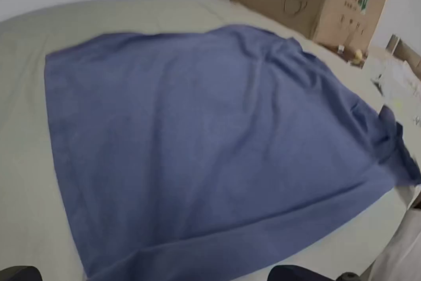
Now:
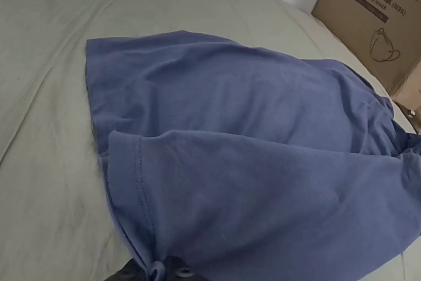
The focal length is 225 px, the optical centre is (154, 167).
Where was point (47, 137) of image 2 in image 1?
[30, 109]
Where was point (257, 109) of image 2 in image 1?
[159, 66]
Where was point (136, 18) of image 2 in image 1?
[74, 39]
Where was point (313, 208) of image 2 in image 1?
[205, 103]
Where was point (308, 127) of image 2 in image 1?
[202, 67]
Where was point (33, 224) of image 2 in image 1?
[28, 146]
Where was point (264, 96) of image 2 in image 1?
[164, 58]
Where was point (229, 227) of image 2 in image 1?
[141, 118]
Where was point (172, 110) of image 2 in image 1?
[102, 78]
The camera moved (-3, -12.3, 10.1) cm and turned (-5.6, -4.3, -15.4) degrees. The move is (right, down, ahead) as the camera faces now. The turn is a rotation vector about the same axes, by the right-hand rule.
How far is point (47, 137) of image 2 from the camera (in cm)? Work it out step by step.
In image 1: (30, 109)
Lens distortion: too large to triangulate
Estimated depth ≈ 17.6 cm
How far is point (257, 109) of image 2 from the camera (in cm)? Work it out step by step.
In image 1: (159, 66)
Lens distortion: too large to triangulate
Estimated depth ≈ 22.0 cm
